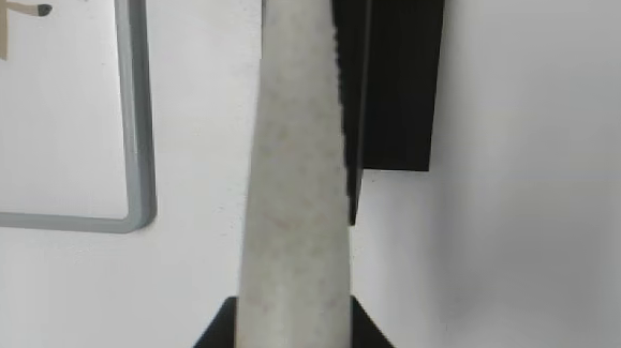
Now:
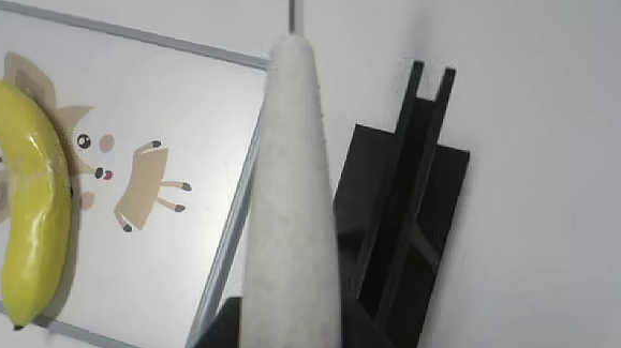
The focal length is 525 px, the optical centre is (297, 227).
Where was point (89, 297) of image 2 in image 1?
out of view
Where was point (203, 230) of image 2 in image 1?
[88, 34]
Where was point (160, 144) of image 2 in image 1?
out of view
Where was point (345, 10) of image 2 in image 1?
out of view
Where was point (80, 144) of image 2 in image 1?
out of view
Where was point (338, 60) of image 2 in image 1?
out of view
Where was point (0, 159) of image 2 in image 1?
out of view
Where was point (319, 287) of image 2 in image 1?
moved
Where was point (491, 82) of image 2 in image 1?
out of view
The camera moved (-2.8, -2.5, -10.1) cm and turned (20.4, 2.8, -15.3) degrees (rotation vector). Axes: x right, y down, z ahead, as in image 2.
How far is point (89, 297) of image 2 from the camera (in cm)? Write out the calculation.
Match in image 1: out of view, so can't triangulate
Estimated depth ≈ 36.0 cm
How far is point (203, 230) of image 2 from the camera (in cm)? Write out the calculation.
Match in image 1: (88, 34)
Lens distortion: small
Corrected for the turn = (88, 34) rotated by (-20.4, -2.8, 15.3) degrees = (107, 178)
Parallax in x = 107 − 203 = -96 px
Pixels from centre = 107 − 297 = -190 px
Depth = (focal length × move right − pixels from centre × move ahead) / parallax = (525 × (-2.8) − (-190) × (-10.1)) / (-96) = (-1470 − 1919) / (-96) = -3389 / (-96) = 35.3 cm
